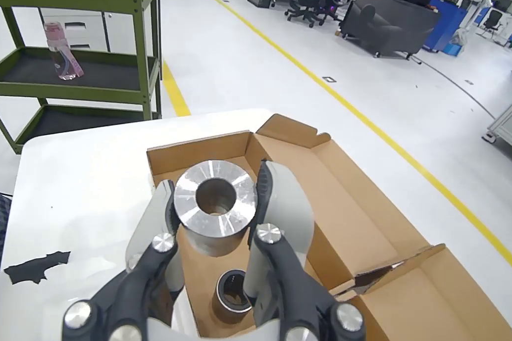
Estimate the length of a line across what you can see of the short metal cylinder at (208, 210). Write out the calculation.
Physical size ≈ 3.7 cm
Edge pixels: (181, 222), (255, 190)
Size in pixels = √((255 - 181)² + (222 - 190)²) = 81 px
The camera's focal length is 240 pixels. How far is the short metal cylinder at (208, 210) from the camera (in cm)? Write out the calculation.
Distance = focal length × physical size / size in pixels = 240 × 3.7 / 81 = 11.0 cm
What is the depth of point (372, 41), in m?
2.711
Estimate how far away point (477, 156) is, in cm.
162.7
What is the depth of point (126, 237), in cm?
38.3
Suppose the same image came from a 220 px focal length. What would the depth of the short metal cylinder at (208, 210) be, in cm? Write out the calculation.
Distance = focal length × physical size / size in pixels = 220 × 3.7 / 81 = 10.0 cm
